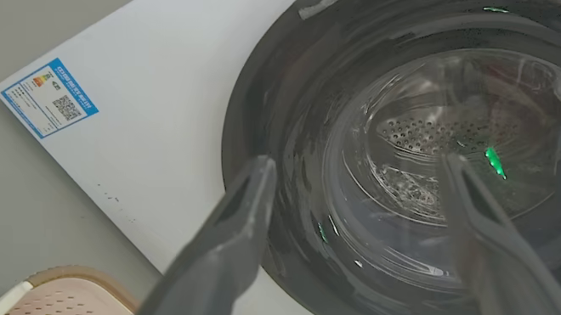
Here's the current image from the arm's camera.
distance from camera to the basket seen at (70,308) = 48.4 centimeters
depth reading for the surface at (413,299) = 50.4 centimeters
closer to camera (the surface at (70,155) vs the surface at (533,205)) = the surface at (533,205)
the surface at (107,254) depth from viewpoint = 63.5 centimeters
viewer distance to the surface at (60,84) = 51.1 centimeters
estimated depth of the surface at (33,234) = 56.8 centimeters
lens-to-surface at (314,207) distance = 47.1 centimeters
the basket seen at (70,308) to the surface at (314,207) dist = 27.4 centimeters
